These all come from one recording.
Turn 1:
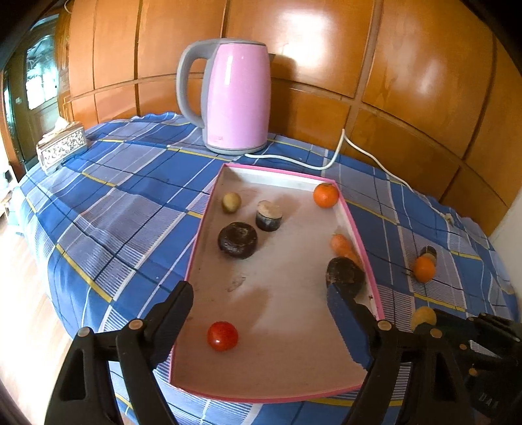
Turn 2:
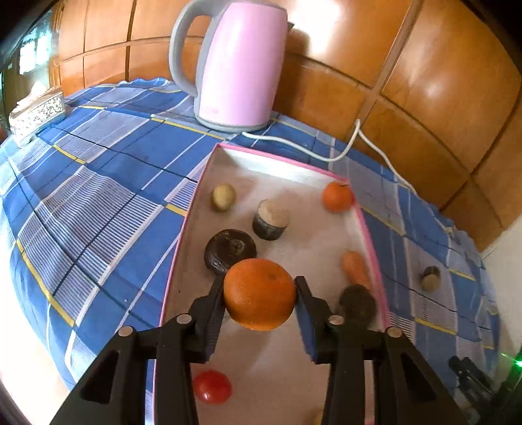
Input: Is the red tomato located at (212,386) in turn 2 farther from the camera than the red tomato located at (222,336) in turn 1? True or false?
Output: False.
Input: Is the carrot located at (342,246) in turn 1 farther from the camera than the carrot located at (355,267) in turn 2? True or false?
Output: True.
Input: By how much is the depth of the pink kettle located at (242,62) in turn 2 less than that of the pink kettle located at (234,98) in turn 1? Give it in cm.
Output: 9.1 centimetres.
